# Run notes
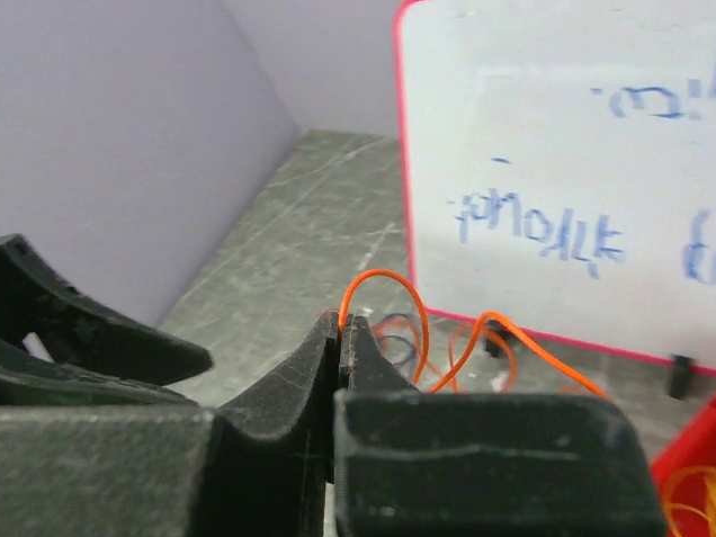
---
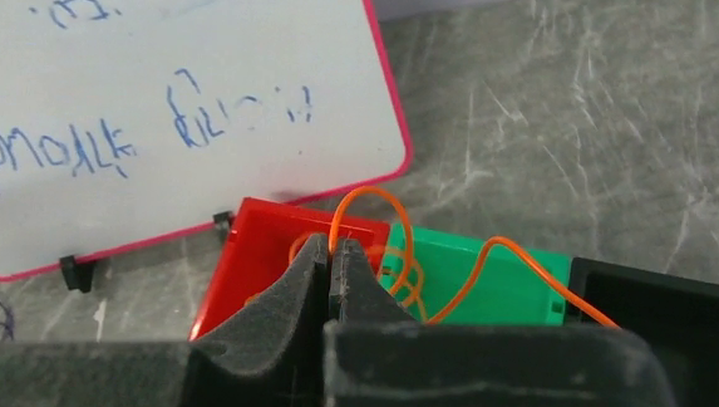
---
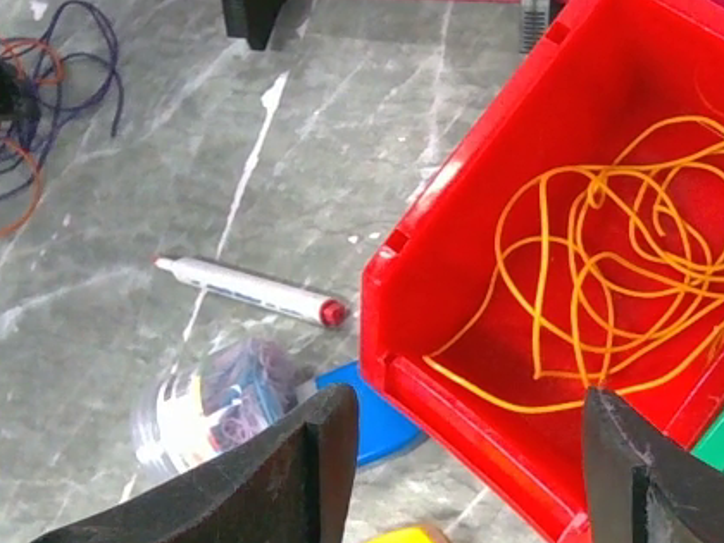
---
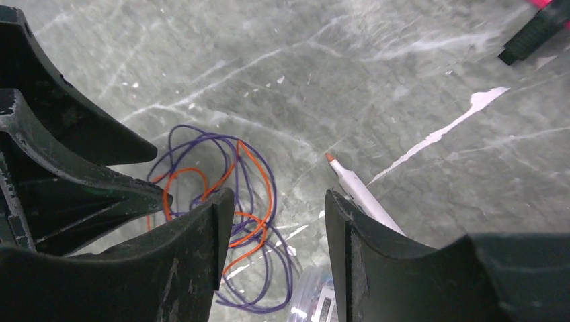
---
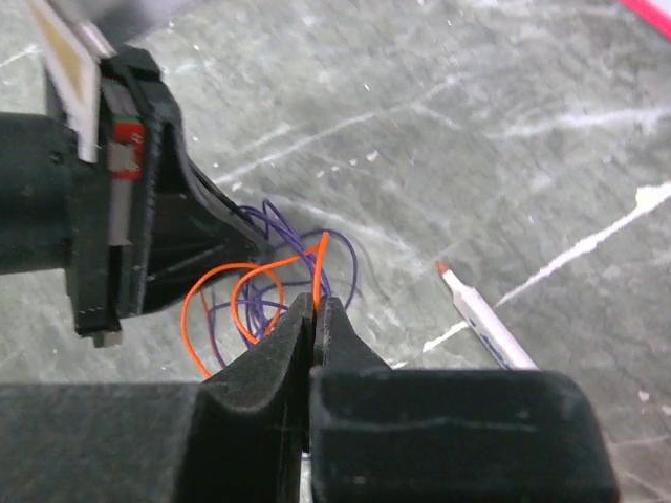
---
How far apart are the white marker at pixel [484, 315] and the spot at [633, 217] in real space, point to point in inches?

3.3 inches

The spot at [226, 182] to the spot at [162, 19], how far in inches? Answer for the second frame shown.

5.4 inches

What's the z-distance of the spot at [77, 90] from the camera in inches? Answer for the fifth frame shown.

5.0 inches

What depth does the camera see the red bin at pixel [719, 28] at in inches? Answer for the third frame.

8.9 inches

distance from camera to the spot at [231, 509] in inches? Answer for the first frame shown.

1.5 inches

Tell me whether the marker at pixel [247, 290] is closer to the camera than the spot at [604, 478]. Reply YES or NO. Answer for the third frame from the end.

NO

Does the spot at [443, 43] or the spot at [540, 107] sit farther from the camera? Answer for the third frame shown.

The spot at [443, 43]

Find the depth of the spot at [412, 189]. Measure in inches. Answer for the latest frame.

9.5 inches

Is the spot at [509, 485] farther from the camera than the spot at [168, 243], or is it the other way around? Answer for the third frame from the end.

The spot at [168, 243]

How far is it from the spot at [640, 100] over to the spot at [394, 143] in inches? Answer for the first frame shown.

16.9 inches

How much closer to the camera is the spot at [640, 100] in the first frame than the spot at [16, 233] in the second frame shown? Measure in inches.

5.9 inches

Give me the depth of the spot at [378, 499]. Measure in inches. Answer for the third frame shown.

12.8 inches

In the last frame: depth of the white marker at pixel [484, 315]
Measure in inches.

8.5 inches

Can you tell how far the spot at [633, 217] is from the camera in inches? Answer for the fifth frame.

8.3 inches

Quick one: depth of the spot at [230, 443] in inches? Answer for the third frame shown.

12.0 inches

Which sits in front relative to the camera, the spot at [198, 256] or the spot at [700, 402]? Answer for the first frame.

The spot at [700, 402]

